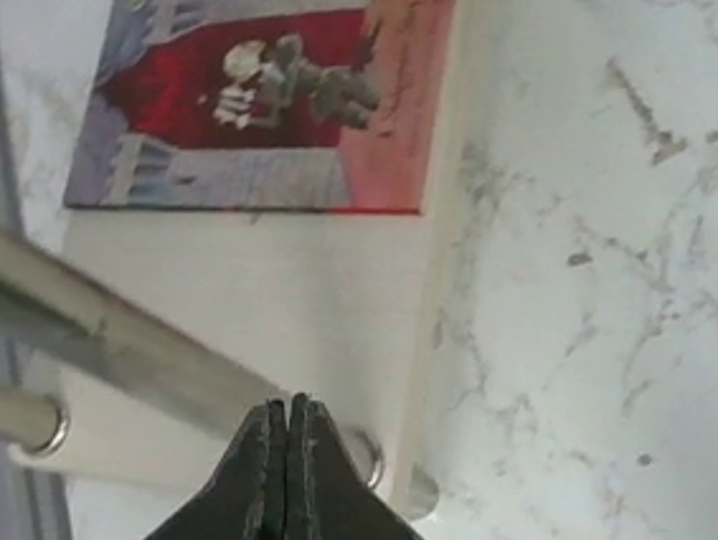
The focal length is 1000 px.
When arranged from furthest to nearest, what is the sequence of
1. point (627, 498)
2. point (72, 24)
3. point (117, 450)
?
1. point (72, 24)
2. point (117, 450)
3. point (627, 498)

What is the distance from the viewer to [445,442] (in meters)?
0.45

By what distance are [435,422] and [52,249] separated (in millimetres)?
269

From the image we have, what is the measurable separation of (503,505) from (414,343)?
8.6cm

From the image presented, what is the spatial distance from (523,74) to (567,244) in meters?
0.10

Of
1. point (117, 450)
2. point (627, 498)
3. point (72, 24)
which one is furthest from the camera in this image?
point (72, 24)

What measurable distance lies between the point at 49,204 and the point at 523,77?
0.968 feet

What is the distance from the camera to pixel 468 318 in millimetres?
463

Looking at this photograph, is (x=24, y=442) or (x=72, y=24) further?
(x=72, y=24)

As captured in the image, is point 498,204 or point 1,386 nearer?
point 1,386

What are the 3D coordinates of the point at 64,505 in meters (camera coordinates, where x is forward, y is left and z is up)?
(0.532, 0.161, -0.129)

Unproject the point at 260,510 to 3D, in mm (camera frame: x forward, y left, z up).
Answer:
(97, 10, -24)

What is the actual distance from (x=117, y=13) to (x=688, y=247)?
31.0 centimetres

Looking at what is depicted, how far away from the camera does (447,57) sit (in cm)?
43.0

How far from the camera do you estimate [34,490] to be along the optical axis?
1.844 feet

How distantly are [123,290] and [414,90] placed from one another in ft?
0.54

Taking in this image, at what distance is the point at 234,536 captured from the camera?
0.09 metres

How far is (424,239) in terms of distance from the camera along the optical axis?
1.347ft

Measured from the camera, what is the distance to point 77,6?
65.9cm

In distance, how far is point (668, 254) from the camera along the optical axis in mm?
436

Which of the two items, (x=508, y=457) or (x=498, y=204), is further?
(x=498, y=204)

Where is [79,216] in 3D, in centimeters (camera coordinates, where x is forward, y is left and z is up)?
(49.6, 14.1, 2.7)

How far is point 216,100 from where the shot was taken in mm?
478
